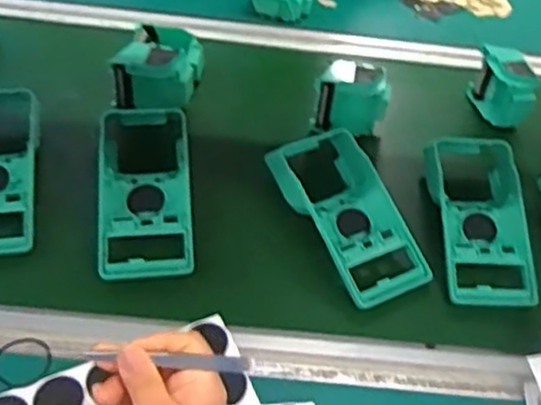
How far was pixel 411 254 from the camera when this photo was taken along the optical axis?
2.117 ft

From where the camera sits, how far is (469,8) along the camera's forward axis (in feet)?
3.154

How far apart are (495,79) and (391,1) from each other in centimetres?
23.7

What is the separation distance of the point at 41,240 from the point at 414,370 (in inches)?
13.64

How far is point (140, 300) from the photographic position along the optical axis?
0.620m

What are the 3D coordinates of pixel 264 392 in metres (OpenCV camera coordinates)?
(-0.004, 0.147, 0.554)

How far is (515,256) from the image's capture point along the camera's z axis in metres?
0.651

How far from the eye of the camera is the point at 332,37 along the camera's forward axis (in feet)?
2.908

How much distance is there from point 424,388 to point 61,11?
643 millimetres

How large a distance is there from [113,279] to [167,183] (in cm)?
11.3

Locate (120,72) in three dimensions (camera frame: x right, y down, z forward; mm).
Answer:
(-153, -134, 718)

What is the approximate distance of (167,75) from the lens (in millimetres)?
717

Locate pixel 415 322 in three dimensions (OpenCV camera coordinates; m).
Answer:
(0.130, 0.106, 0.625)

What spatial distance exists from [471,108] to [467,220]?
0.249 m

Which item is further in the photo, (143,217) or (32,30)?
(32,30)

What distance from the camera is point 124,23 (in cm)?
88.6

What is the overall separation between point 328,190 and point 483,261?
0.550 ft

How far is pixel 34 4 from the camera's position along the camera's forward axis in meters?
0.896

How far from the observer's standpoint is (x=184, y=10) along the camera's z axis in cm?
91.1
